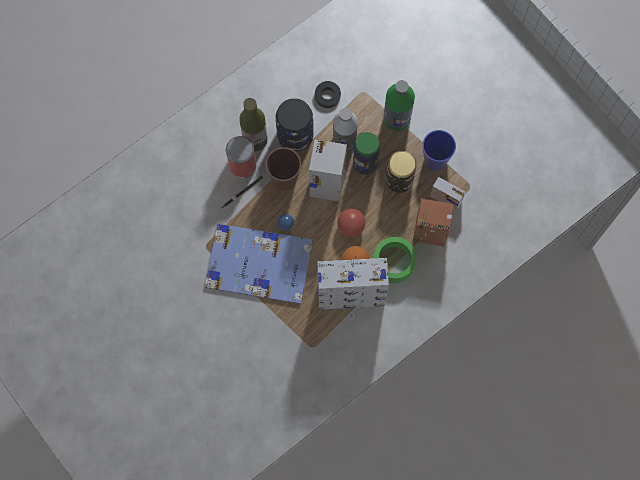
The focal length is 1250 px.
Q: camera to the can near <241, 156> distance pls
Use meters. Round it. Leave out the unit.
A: 2.9
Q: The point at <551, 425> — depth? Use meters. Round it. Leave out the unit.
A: 3.6
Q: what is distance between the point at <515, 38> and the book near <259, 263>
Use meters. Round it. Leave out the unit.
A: 0.9
